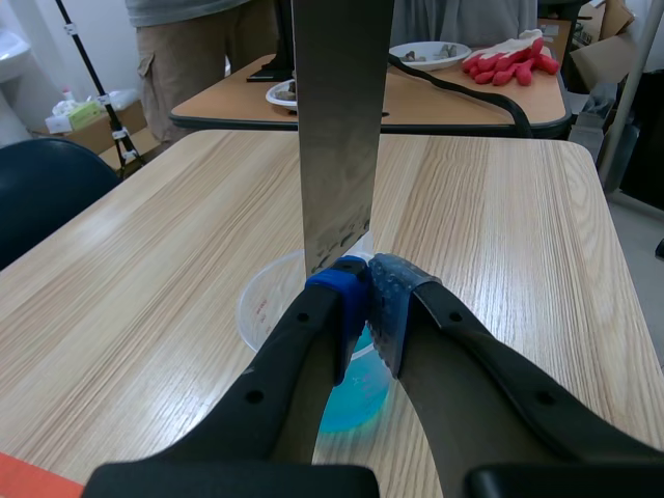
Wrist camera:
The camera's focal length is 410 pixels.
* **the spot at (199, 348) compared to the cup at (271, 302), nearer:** The cup at (271, 302)
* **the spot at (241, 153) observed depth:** 0.60 metres
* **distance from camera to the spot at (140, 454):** 0.26 metres
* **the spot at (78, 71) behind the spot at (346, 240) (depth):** 1.70 metres
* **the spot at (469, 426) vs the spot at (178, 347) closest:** The spot at (469, 426)
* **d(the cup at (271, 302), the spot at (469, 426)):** 0.19 metres
